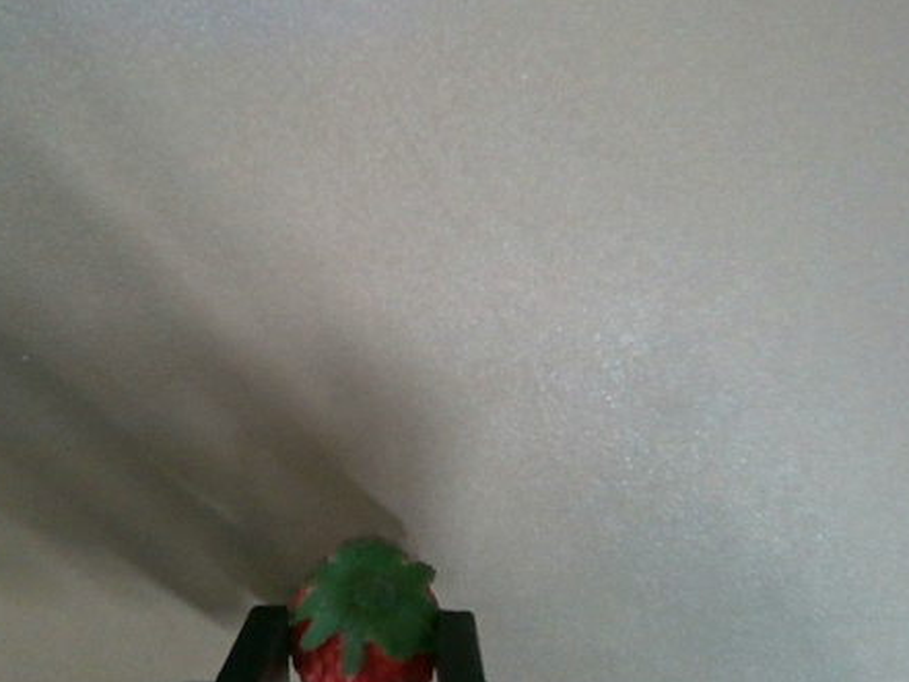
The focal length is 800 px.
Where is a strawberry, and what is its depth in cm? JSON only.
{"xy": [363, 610], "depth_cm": 14.9}
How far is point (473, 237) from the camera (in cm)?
15.1
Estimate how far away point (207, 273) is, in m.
0.15
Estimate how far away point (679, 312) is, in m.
0.16
